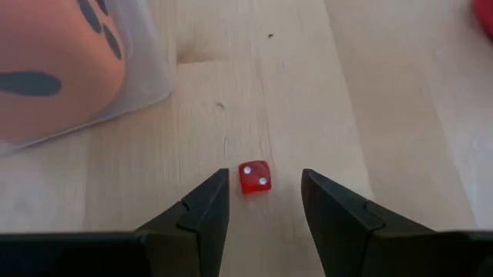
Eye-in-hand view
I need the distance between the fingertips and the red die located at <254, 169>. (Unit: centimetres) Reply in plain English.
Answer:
The red die located at <254, 169> sits 1.0 cm from the gripper's fingertips.
